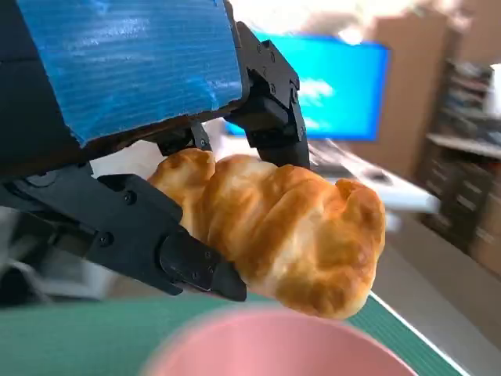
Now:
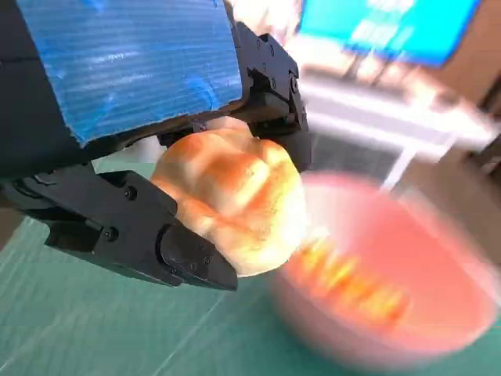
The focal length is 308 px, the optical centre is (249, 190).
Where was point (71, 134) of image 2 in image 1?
on the gripper
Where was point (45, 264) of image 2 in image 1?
out of view
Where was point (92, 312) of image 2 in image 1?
out of view
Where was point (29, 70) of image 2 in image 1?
on the gripper
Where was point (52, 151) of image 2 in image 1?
on the gripper
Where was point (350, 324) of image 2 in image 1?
out of view
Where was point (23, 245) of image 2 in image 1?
out of view
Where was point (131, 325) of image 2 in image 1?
out of view
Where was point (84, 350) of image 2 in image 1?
out of view
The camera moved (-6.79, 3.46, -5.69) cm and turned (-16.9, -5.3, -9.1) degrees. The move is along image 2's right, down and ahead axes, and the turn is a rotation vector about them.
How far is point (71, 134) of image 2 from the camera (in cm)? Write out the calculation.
Match in image 1: it moves with the camera, so can't triangulate
Estimated depth ≈ 5.4 cm
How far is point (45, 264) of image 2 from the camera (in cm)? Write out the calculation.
Match in image 1: out of view, so can't triangulate
Estimated depth ≈ 27.9 cm
